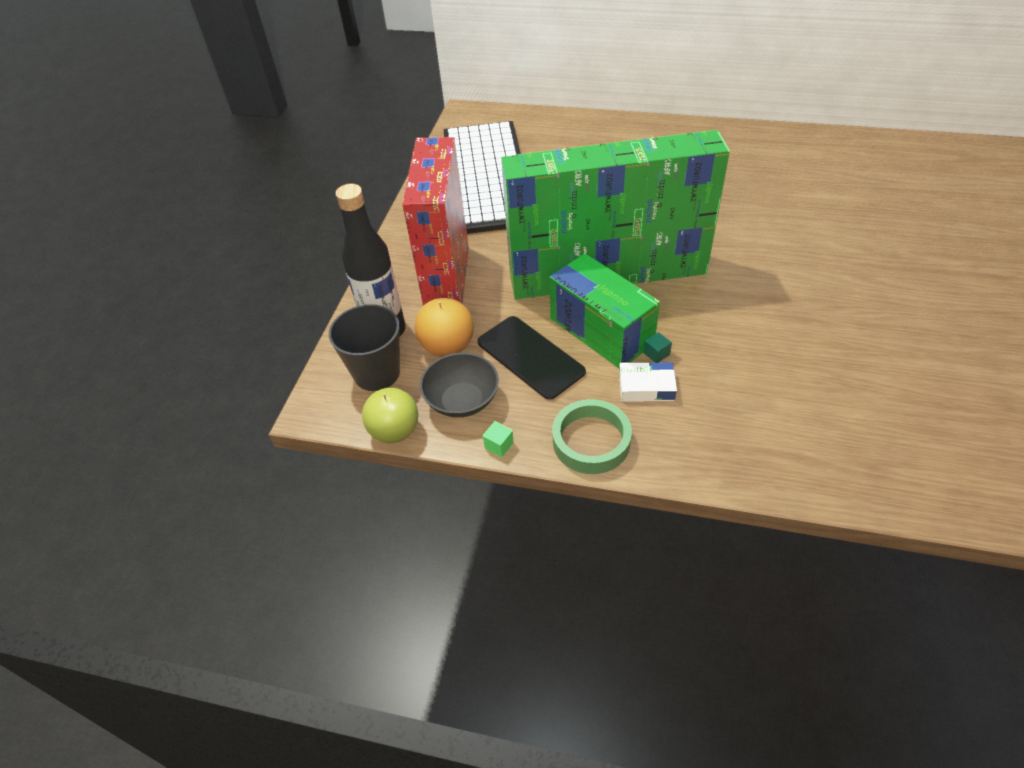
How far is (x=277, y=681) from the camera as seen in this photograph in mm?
1448

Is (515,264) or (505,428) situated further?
(515,264)

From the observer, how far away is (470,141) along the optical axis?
133.8 cm

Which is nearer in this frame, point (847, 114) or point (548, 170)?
point (548, 170)

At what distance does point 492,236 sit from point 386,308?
28.9 centimetres

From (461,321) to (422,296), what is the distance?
0.333 ft

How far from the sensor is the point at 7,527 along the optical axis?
1.71 meters

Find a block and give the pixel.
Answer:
(657, 347)

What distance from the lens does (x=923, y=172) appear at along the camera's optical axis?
1225 millimetres

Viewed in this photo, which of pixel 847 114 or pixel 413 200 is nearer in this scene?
pixel 413 200

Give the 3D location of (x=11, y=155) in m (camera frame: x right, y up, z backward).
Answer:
(-1.862, 0.850, -2.768)

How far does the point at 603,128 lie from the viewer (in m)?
1.37

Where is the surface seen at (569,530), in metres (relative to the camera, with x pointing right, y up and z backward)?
(0.126, -0.320, -1.625)

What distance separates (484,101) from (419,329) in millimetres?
678

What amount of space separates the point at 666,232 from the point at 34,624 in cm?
150.0

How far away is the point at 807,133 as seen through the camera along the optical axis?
51.88 inches

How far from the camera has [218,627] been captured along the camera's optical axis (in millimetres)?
1527

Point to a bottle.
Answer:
[366, 256]

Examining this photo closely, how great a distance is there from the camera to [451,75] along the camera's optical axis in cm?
142.7
